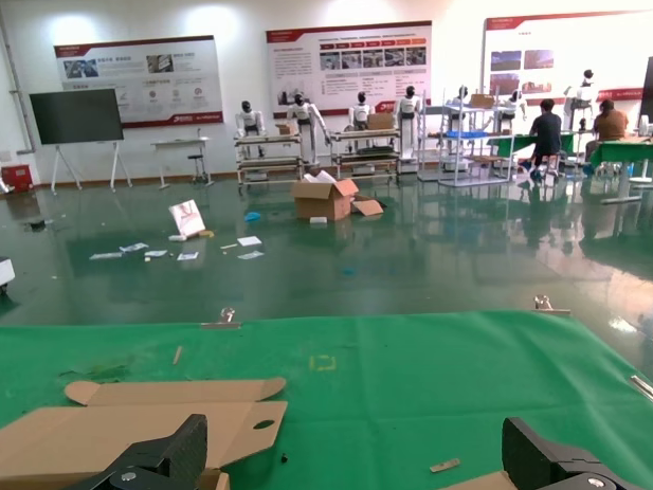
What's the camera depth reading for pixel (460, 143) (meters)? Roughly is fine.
The camera is separated from pixel (460, 143) by 6.4 metres.
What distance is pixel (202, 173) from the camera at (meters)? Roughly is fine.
Pixel (202, 173) lies at roughly 7.4 metres from the camera.
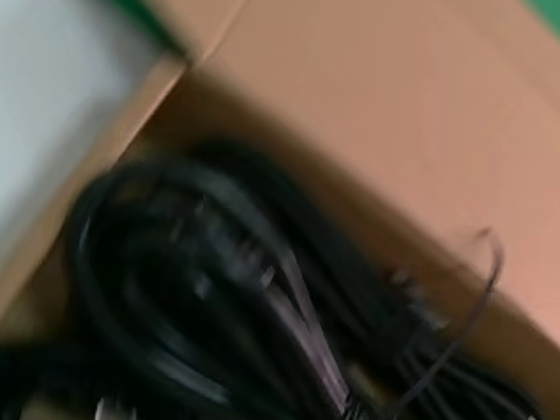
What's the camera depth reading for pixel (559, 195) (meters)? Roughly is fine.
The camera is separated from pixel (559, 195) by 0.3 metres.
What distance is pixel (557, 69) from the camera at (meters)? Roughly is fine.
Pixel (557, 69) lies at roughly 0.4 metres from the camera.
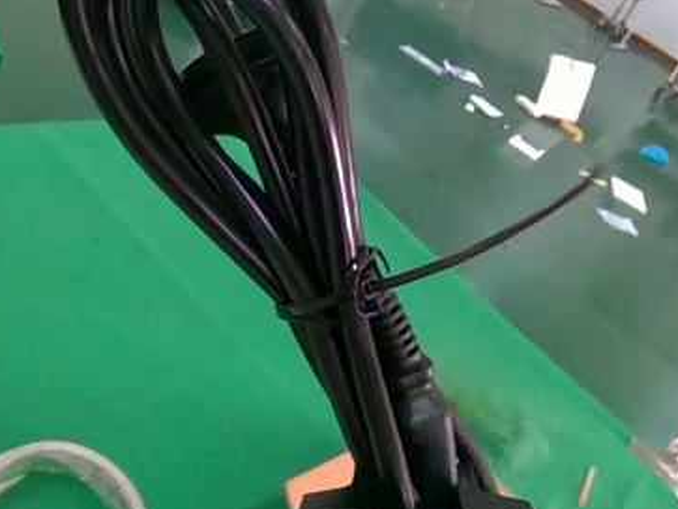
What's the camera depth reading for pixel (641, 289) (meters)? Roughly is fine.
The camera is separated from pixel (641, 289) by 3.0 metres.
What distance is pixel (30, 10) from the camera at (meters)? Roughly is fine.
Pixel (30, 10) lies at roughly 2.5 metres from the camera.
